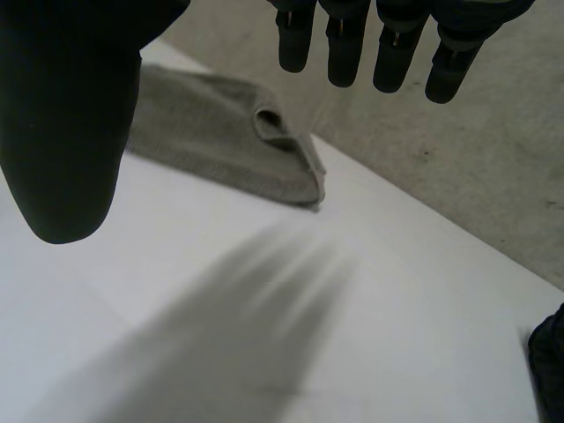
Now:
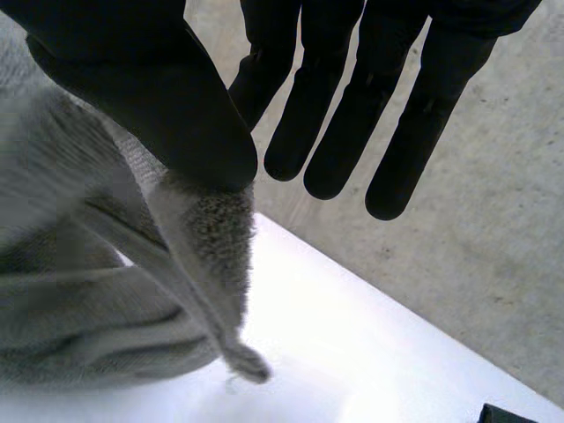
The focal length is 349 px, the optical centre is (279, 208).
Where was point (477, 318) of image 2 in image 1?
[521, 225]
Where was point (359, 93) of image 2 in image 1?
moved
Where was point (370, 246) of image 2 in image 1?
[406, 148]
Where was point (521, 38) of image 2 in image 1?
out of view
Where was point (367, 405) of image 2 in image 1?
[423, 306]
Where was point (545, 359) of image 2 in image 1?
out of view
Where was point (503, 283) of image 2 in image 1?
[559, 186]
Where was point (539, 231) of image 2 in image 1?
out of view
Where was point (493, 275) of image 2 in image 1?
[548, 177]
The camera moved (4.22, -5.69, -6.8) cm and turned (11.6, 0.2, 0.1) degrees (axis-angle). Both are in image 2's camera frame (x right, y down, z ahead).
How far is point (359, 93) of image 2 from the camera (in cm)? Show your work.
Match in image 1: it moved, so can't triangulate
Depth by eye ~ 14.3 cm
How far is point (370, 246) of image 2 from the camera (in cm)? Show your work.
Match in image 1: (406, 148)
Lens distortion: small
With the camera's turn undone = (406, 148) rotated by (-11.6, -0.2, -0.1) degrees = (403, 219)
Shift in x = 403 - 370 = 33 px
Pixels from centre = 403 - 279 = 124 px
Depth = (focal length * move right - pixels from centre * move ahead) / shift = (349 * 4.22 - 124 * (-6.8)) / 33 = (1472.78 - (-843.2)) / 33 = 2315.98 / 33 = 70.2 cm
